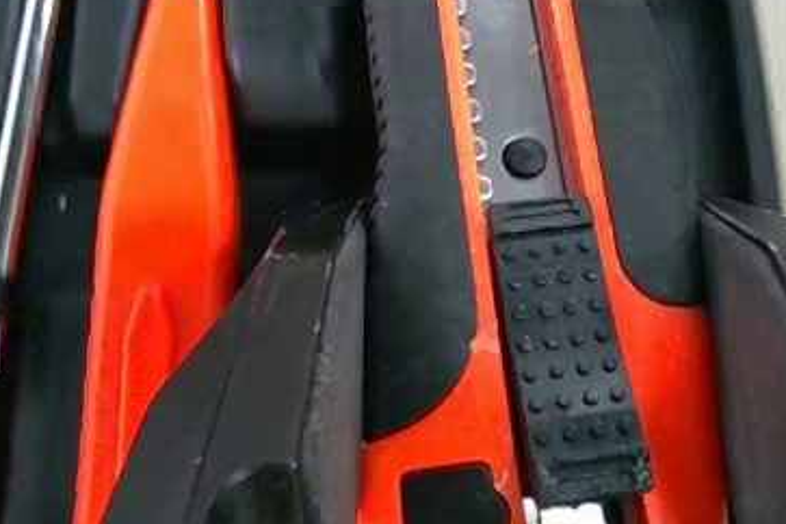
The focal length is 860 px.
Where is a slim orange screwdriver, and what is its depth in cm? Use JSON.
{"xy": [167, 211], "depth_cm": 10.4}
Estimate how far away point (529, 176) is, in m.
0.105
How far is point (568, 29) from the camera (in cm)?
10.8
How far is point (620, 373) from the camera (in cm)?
9.3
